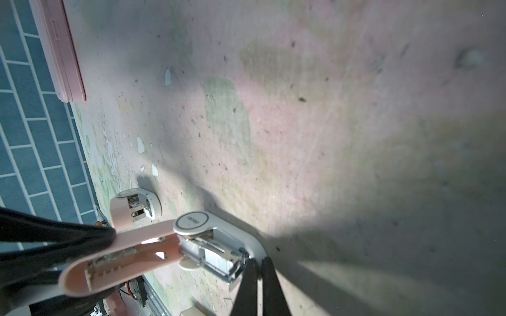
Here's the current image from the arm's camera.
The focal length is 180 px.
**Question:** Which way is the raised pink lid at 123,254 from the gripper, left or right?
**Answer:** Left

**Question:** The raised pink lid at 123,254 is how far from the camera (m)?
**Answer:** 0.106 m

